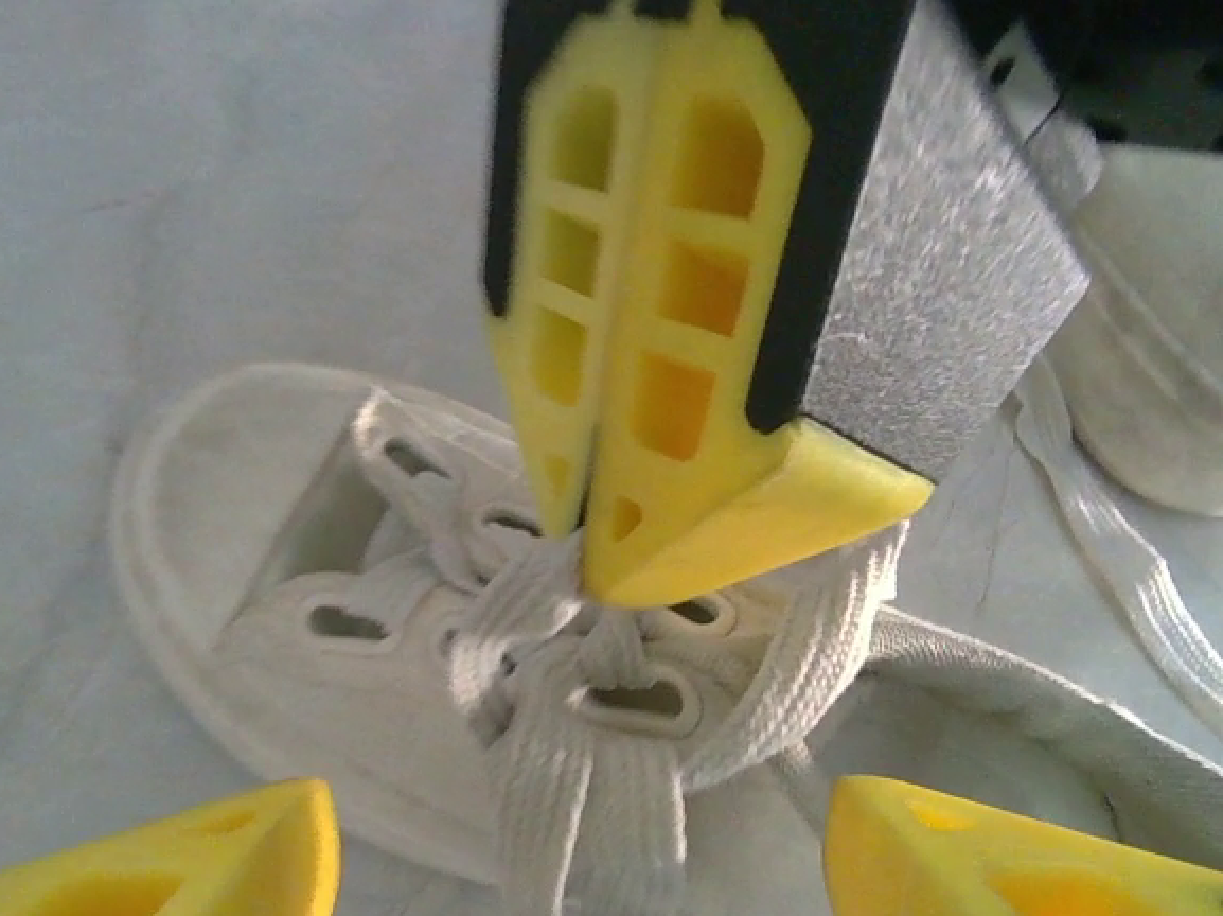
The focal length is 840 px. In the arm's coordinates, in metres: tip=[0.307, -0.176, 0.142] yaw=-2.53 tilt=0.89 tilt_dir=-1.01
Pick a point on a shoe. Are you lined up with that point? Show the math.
Shoe: at (344, 588)
Where the gripper would land if lowered straight down: (571, 840)
Error right in the image: about -0.043 m
Error up in the image: about 0.050 m
Image right, in the arm's axes = (cos(yaw), sin(yaw)) = (cos(-2.53), sin(-2.53)) = (-0.819, -0.574)
Image up, in the arm's axes = (-sin(yaw), cos(yaw)) = (0.574, -0.819)
Move = error right * image right + error up * image up = -0.043 * (-0.819, -0.574) + 0.050 * (0.574, -0.819) = (0.064, -0.016) m
Target = tip + move = (0.307, -0.176) + (0.064, -0.016) = (0.371, -0.192) m
Length of the move = sqrt(0.064^2 + (-0.016)^2) = 0.066 m
Lined up (within 0.02 m)? 0.066 >= 0.02, so no
